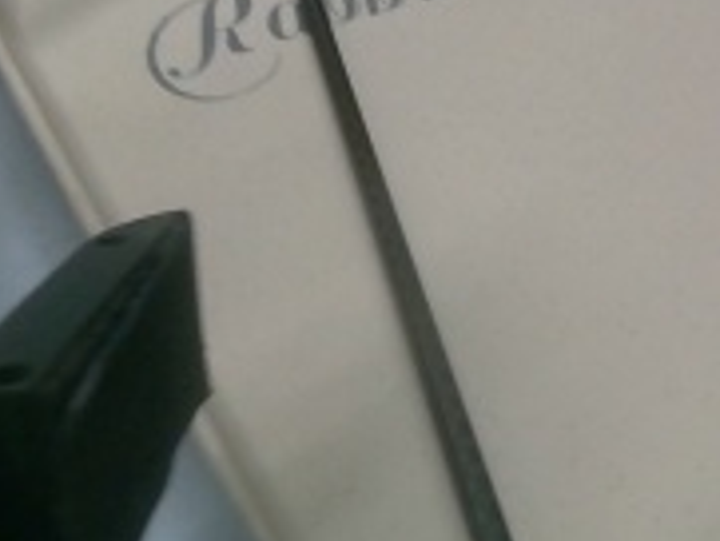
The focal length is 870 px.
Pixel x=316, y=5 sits 205 millimeters from the camera.
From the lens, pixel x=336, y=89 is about 192 millimeters away.
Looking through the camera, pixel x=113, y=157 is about 175 millimeters away.
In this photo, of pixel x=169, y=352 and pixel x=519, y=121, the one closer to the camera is pixel x=169, y=352.
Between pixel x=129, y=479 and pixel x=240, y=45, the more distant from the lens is pixel x=240, y=45.
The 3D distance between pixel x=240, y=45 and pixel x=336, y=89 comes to 25 millimeters.
